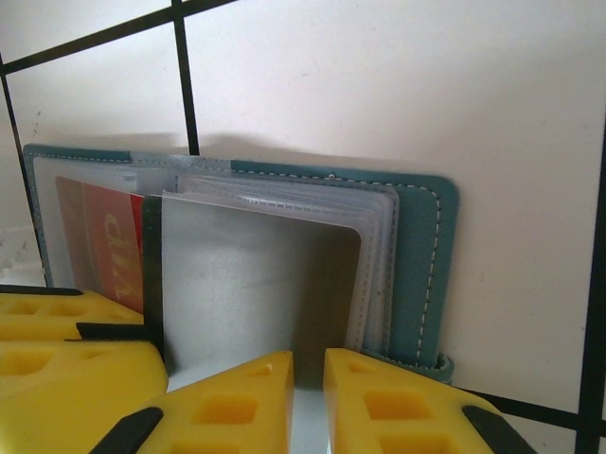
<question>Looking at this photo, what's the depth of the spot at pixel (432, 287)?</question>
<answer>The spot at pixel (432, 287) sits about 8.1 centimeters away.</answer>
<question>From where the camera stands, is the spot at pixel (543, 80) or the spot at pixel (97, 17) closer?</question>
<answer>Closer: the spot at pixel (543, 80)</answer>
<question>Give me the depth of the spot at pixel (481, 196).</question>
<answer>That's 7.7 centimeters.</answer>
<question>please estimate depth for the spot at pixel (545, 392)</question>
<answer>7.9 centimeters from the camera.</answer>
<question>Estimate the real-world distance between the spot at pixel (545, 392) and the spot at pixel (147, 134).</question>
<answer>Looks like 12.7 centimeters.</answer>
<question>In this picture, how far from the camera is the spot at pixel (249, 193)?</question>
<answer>Looks like 8.9 centimeters.</answer>
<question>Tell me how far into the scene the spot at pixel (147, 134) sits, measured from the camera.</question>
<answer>Roughly 11.9 centimeters.</answer>
